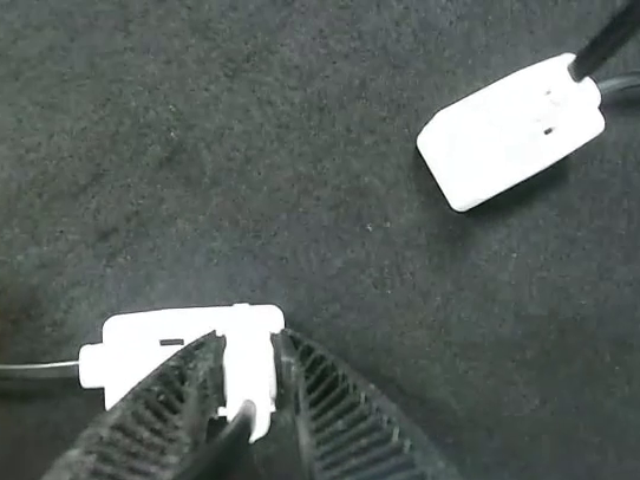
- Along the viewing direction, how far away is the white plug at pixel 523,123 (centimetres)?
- 14.6 cm
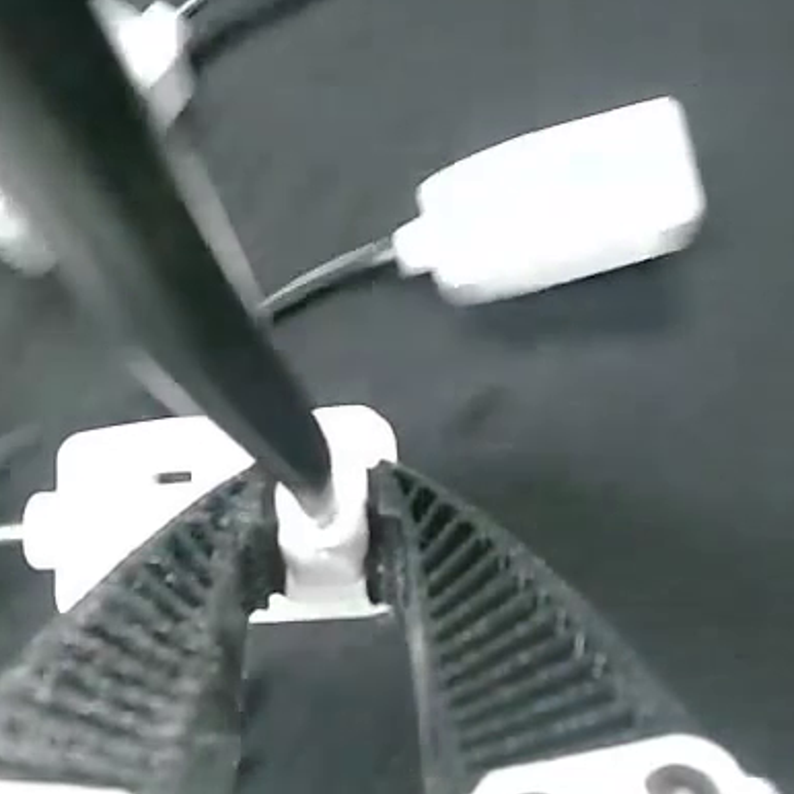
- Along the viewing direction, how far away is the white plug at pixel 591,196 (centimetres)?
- 19.5 cm
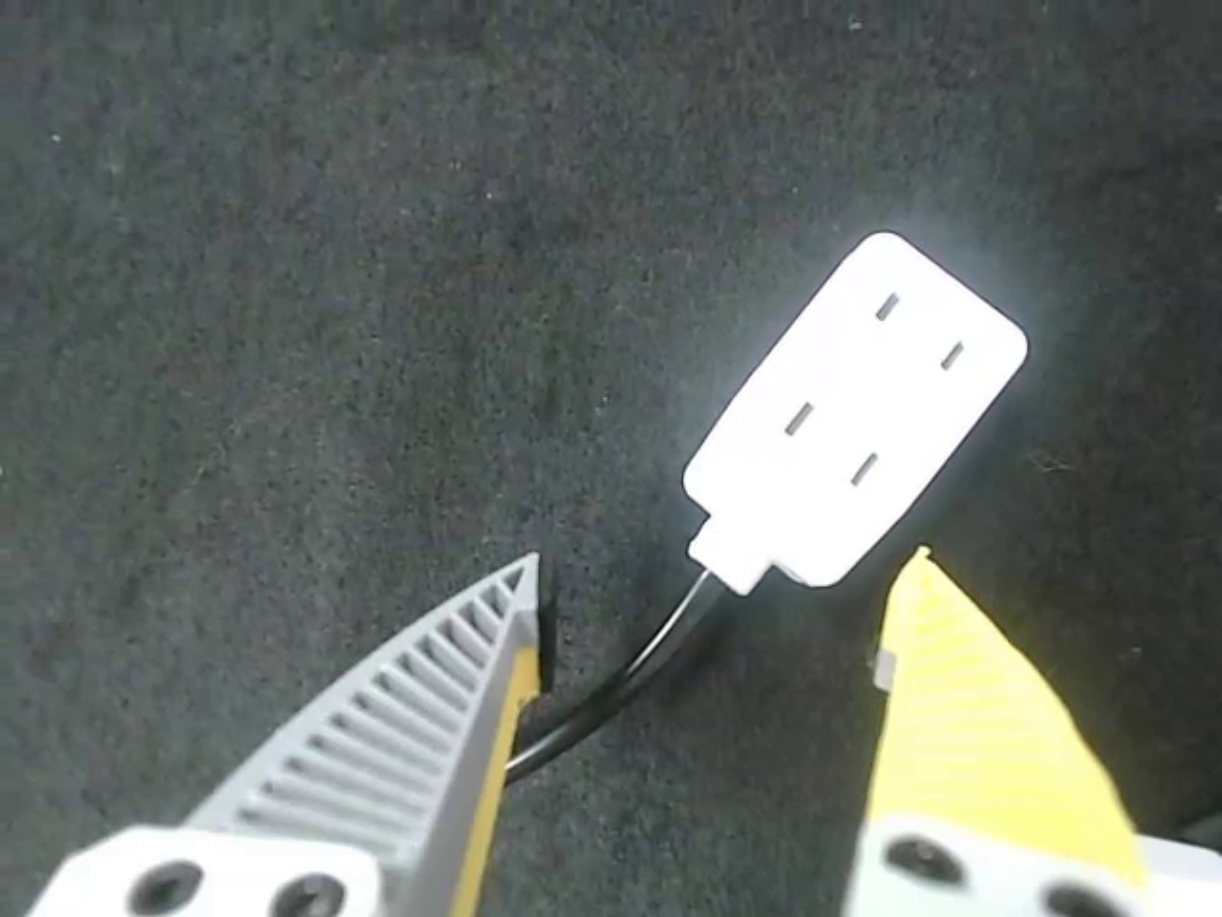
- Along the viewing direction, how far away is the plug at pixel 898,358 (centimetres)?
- 12.8 cm
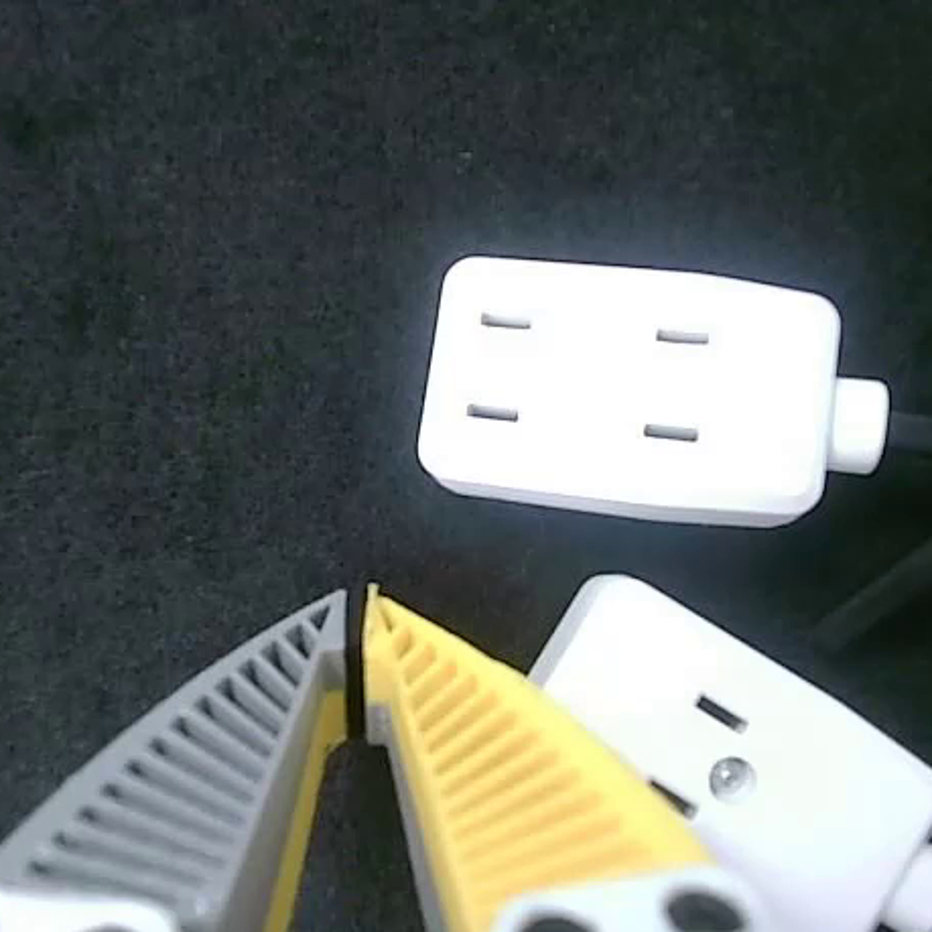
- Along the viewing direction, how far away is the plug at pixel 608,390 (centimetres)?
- 11.5 cm
